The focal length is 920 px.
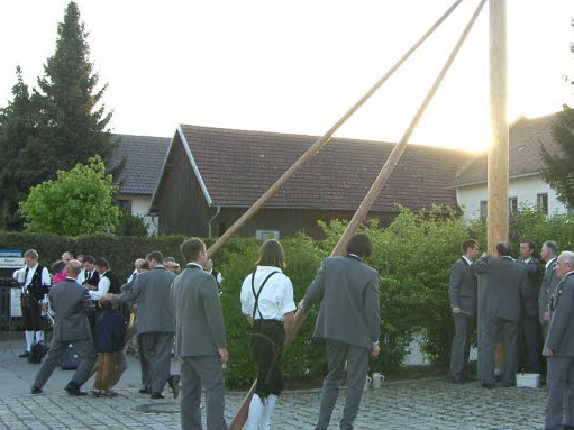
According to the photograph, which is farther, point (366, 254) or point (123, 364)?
point (123, 364)

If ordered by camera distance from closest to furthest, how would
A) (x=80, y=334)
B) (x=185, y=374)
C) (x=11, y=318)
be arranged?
(x=185, y=374)
(x=80, y=334)
(x=11, y=318)

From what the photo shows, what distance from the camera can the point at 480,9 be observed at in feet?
40.8

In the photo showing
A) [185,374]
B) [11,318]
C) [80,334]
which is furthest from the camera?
[11,318]

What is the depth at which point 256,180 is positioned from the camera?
131 ft

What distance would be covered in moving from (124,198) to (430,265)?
40.3m

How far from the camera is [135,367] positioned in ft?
54.8

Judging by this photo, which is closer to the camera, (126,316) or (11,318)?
(126,316)

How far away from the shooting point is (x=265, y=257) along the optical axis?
8630mm

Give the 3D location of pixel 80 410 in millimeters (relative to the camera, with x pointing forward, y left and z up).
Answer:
(11120, 2431, -2310)

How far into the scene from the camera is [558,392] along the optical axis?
8.94 meters

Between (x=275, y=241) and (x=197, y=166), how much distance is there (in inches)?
1231

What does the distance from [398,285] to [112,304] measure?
13.5ft

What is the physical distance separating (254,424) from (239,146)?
111ft

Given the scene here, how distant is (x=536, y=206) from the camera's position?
1480 cm

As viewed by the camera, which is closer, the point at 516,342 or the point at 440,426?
the point at 440,426

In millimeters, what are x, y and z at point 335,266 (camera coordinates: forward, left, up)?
(8876, -468, -499)

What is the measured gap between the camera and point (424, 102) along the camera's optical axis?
461 inches

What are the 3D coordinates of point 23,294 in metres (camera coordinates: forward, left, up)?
(17.91, 4.98, -1.51)

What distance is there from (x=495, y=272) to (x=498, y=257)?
0.28m

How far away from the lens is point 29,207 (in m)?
32.0

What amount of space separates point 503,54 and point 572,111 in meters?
19.4

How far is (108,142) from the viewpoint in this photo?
144ft
